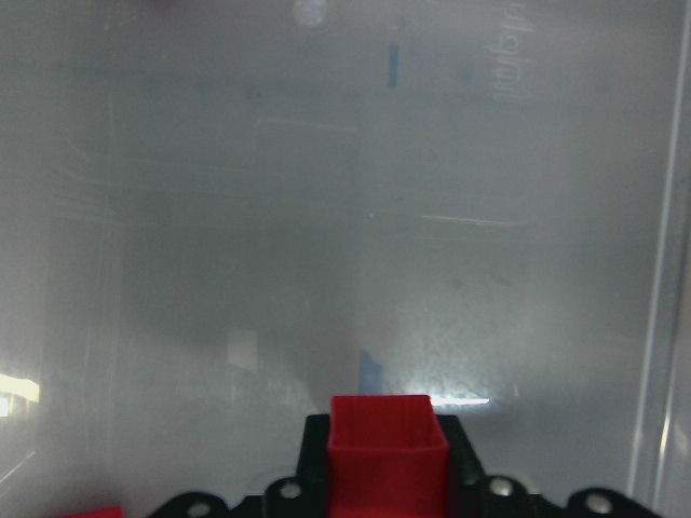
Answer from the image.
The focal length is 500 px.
- Please determine how far apart the spot at pixel <420, 316> and the red block near <388, 449> are. Answer in inches.
- 3.2 inches
- Please determine how far apart the spot at pixel <186, 414> and the spot at pixel <334, 231> are. Answer in inches.
- 3.7 inches
- Please determine how far apart the spot at pixel <30, 85> and the spot at pixel <306, 18> are. Answer in inches.
- 4.2 inches
- Please determine how far apart the spot at pixel <418, 499> and the spot at pixel <324, 271> are. Answer in inches.
- 3.8 inches
- what depth is the red block near <388, 449> at
Answer in inches.
- 5.1 inches
- How far does the camera sit from the spot at pixel <324, 271> in inches?
- 7.9 inches
